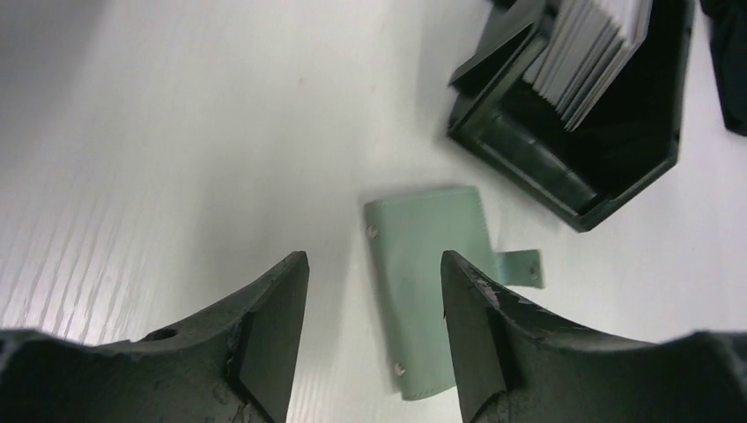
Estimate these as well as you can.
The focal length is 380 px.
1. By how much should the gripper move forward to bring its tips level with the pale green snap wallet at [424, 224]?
4.0 cm
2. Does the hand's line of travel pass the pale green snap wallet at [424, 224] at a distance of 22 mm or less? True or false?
False
